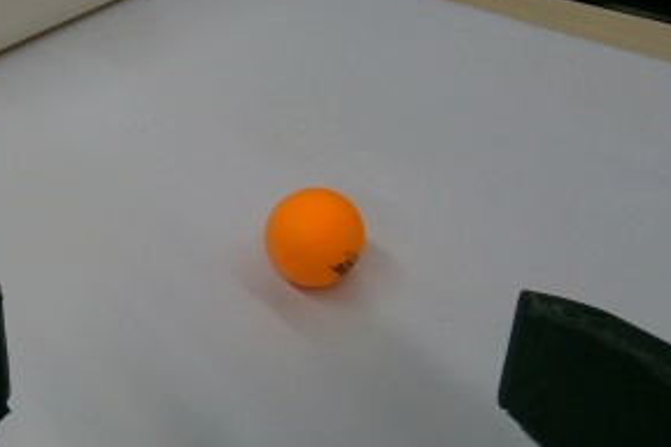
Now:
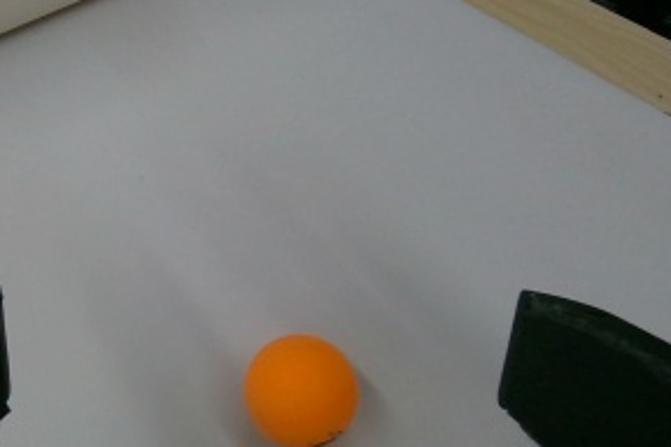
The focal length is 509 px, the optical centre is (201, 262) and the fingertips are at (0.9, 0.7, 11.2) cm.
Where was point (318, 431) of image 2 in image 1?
[333, 251]
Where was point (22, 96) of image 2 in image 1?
[27, 90]
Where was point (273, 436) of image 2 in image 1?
[291, 274]
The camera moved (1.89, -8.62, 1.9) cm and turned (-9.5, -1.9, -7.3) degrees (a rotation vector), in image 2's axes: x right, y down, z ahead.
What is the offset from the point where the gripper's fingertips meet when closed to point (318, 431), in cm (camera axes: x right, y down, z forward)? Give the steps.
Match in image 1: (333, 251)
Lens distortion: small
Without the rotation = (333, 251) rotated by (9.5, 1.9, 7.3) degrees = (359, 184)
Shift in y = 184 - 431 = -247 px
Pixels from centre = 184 - 262 = -78 px
Depth = (focal length * move down - pixels from centre * move ahead) / shift = (509 * (-8.62) - (-78) * 1.9) / (-247) = (-4387.58 - (-148.2)) / (-247) = -4239.38 / (-247) = 17.2 cm
Right of the camera = (x - centre x) * depth / focal length = (318 - 201) * 17.2 / 509 = 4.0 cm
Down from the camera = (y - centre y) * depth / focal length = (431 - 262) * 17.2 / 509 = 5.7 cm
Offset = (right, down, depth) - fingertips = (4.0, 5.7, 17.2) - (0.9, 0.7, 11.2) = (3.1, 5.0, 6.0) cm
Between the fingers? no
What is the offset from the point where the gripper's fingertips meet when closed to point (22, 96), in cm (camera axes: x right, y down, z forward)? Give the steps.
Match in image 1: (27, 90)
Lens distortion: small
Without the rotation = (27, 90) rotated by (9.5, 1.9, 7.3) degrees = (63, -30)
Shift in y = -30 - 96 = -126 px
Pixels from centre = -30 - 262 = -292 px
Depth = (focal length * move down - pixels from centre * move ahead) / shift = (509 * (-8.62) - (-292) * 1.9) / (-126) = (-4387.58 - (-554.8)) / (-126) = -3832.78 / (-126) = 30.4 cm
Right of the camera = (x - centre x) * depth / focal length = (22 - 201) * 30.4 / 509 = -10.7 cm
Down from the camera = (y - centre y) * depth / focal length = (96 - 262) * 30.4 / 509 = -9.9 cm
Offset = (right, down, depth) - fingertips = (-10.7, -9.9, 30.4) - (0.9, 0.7, 11.2) = (-11.6, -10.6, 19.2) cm
Between the fingers? no
